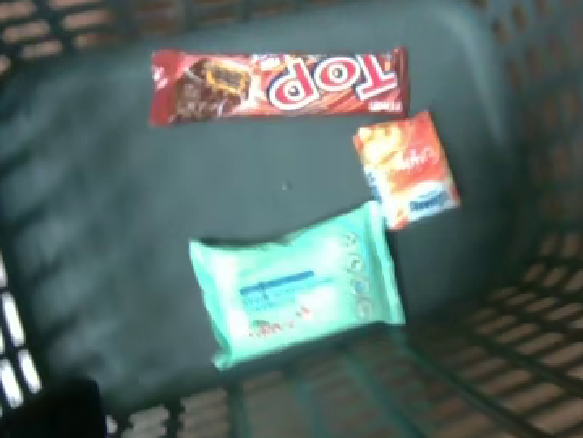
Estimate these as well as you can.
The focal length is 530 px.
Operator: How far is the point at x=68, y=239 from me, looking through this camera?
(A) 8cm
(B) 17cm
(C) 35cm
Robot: C
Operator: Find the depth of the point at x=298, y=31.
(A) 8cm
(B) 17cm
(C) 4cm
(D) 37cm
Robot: D
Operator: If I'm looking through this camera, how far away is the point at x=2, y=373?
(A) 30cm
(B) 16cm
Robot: A
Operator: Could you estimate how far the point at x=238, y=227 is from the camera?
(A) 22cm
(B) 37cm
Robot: B
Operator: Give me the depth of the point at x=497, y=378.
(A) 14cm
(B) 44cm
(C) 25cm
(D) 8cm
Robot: C
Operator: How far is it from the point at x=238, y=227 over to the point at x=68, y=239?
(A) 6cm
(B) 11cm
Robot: B
